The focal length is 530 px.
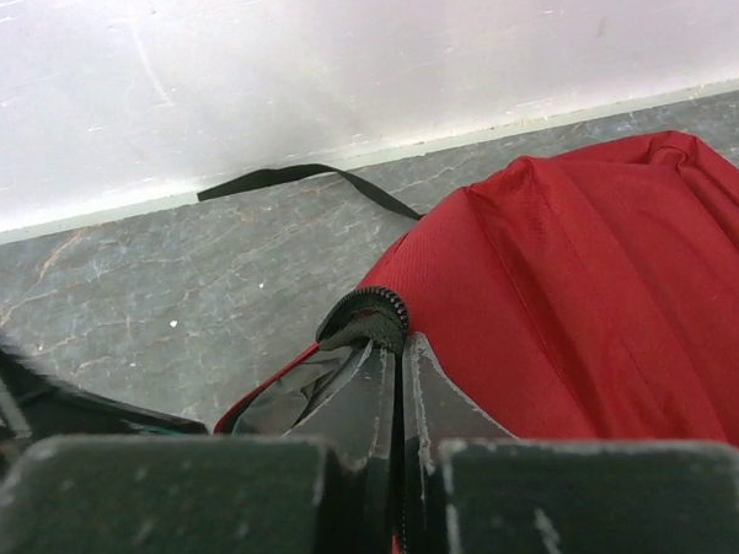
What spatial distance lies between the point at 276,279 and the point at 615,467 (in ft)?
1.70

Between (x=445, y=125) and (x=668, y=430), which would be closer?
(x=668, y=430)

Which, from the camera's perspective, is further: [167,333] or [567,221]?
[167,333]

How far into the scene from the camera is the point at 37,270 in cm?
64.1

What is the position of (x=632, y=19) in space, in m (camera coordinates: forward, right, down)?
(0.456, 0.234, -0.230)

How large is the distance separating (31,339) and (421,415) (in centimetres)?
63.1

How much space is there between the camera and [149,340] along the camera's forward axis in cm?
54.9

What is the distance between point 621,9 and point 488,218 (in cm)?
21.7

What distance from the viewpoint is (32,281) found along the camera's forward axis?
635 mm

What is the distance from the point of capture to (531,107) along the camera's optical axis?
0.54 meters

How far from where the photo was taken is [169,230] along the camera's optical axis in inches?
24.14

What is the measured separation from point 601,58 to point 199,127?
1.334 ft

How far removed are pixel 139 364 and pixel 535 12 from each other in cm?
49.4

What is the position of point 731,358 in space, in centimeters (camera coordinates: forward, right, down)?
(35.4, 25.4, 5.7)

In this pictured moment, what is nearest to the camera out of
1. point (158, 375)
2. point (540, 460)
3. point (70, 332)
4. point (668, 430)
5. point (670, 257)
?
point (540, 460)

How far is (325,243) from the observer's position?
543 millimetres

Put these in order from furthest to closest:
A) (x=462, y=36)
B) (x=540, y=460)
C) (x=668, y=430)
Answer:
(x=462, y=36) > (x=668, y=430) > (x=540, y=460)

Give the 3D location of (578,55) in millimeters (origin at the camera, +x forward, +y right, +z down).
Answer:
(489, 198, -209)

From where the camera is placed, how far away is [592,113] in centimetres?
52.6

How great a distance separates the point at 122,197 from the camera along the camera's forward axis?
25.75 inches

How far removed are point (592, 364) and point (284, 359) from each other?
268 millimetres

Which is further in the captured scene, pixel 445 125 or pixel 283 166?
pixel 283 166

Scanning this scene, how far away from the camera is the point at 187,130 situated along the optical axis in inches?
22.44
